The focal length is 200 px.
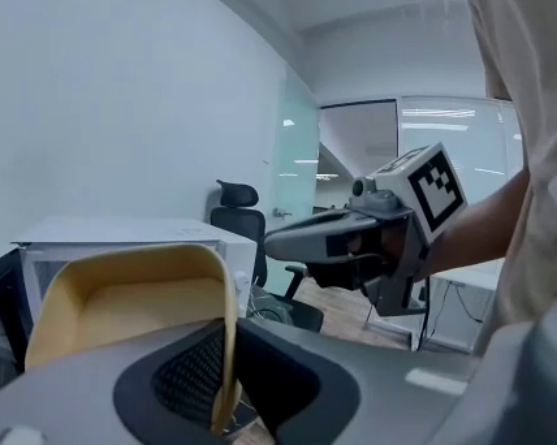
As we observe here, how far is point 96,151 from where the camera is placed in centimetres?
57.1

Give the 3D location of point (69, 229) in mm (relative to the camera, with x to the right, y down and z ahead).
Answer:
(-365, 12, 226)

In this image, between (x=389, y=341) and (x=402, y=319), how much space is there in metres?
0.326

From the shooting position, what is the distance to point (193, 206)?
103.9 cm

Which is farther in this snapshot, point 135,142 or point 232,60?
point 232,60

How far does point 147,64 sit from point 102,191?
67.7cm

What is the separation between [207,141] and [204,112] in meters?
0.174

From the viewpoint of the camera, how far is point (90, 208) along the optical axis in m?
0.581

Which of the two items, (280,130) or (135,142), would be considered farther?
(280,130)

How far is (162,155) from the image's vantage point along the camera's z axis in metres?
0.837

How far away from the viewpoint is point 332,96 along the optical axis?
2212mm

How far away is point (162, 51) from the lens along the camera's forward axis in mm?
710

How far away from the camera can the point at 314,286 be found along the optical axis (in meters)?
2.832

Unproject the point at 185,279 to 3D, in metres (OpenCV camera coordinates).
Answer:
(-0.072, 0.046, 0.140)

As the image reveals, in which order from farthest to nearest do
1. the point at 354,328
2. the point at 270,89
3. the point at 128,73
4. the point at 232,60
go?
1. the point at 354,328
2. the point at 270,89
3. the point at 232,60
4. the point at 128,73

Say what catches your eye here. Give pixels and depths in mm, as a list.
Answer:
- tan food container [132, 298]: 128 mm

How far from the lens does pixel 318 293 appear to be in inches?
103.10

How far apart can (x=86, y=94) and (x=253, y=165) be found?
1111 millimetres
